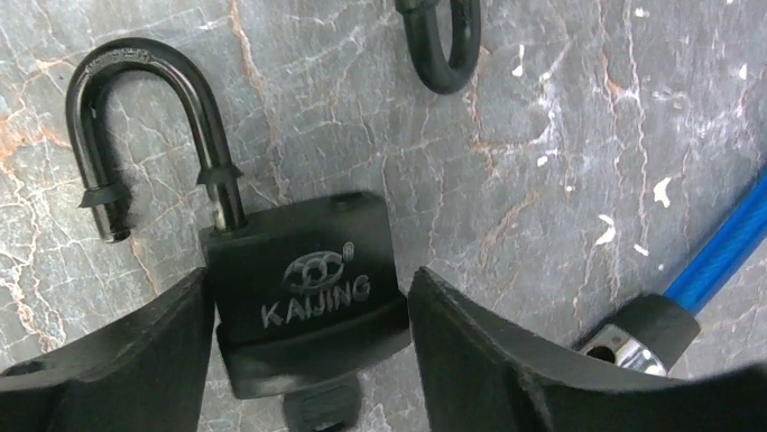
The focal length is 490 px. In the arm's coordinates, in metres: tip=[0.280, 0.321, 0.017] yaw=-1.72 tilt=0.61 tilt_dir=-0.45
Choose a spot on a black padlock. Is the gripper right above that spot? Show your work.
Black padlock: at (302, 287)
Spot straight below the gripper: (313, 275)
Error right in the picture ≈ -0.006 m
Error up in the picture ≈ 0.004 m
Picture right, in the arm's axes = (cos(yaw), sin(yaw)) = (cos(-1.72), sin(-1.72)) = (-0.149, -0.989)
Picture up, in the arm's axes = (-sin(yaw), cos(yaw)) = (0.989, -0.149)
Move = error right × picture right + error up × picture up = -0.006 × (-0.149, -0.989) + 0.004 × (0.989, -0.149) = (0.005, 0.005) m
Goal = tip + move = (0.280, 0.321) + (0.005, 0.005) = (0.285, 0.326) m
Length of the move = √(0.005² + 0.005²) = 0.007 m
Lined up (within 0.02 m)? 0.007 < 0.02, so yes
